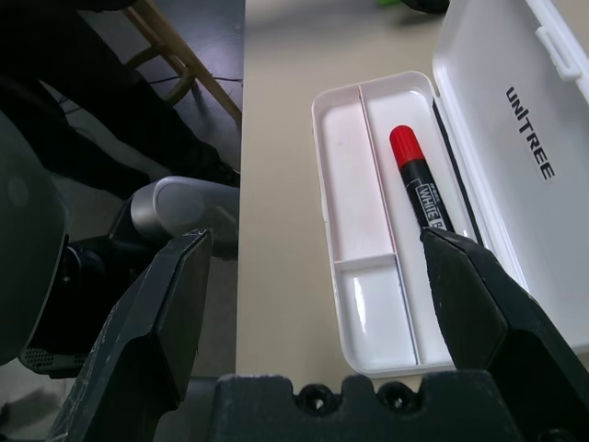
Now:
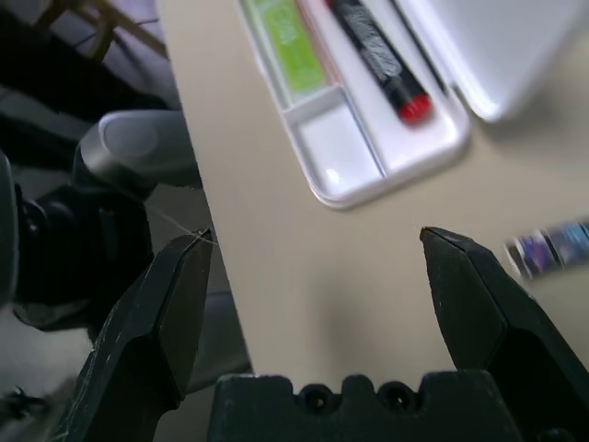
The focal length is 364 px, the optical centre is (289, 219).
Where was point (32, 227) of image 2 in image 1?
[65, 278]
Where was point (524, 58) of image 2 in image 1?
[587, 316]
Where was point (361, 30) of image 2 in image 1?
[426, 207]
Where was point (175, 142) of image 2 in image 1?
[219, 217]
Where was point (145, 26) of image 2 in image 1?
[223, 82]
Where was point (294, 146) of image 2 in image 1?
[335, 296]
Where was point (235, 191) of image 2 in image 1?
[266, 319]
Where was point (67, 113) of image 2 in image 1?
[129, 143]
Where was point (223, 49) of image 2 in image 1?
[292, 173]
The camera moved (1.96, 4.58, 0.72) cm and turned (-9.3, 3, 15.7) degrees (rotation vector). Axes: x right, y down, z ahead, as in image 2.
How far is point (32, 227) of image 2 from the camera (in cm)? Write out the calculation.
In image 1: (65, 278)
Lens distortion: small
Without the rotation = (65, 278) rotated by (9.3, -3, -15.7) degrees = (61, 281)
Disparity in y = 281 - 227 = 54 px
Pixels from centre = 281 - 219 = 62 px
Depth = (focal length · move down - pixels from centre · move ahead) / disparity = (364 · 4.58 - 62 · 0.72) / 54 = (1667.12 - 44.64) / 54 = 1622.48 / 54 = 30.0 cm
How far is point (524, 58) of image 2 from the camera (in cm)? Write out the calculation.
In image 1: (587, 316)
Lens distortion: small
Without the rotation = (587, 316) rotated by (9.3, -3, -15.7) degrees = (560, 176)
Disparity in y = 176 - 58 = 118 px
Pixels from centre = 176 - 219 = -43 px
Depth = (focal length · move down - pixels from centre · move ahead) / disparity = (364 · 4.58 - (-43) · 0.72) / 118 = (1667.12 - (-30.96)) / 118 = 1698.08 / 118 = 14.4 cm
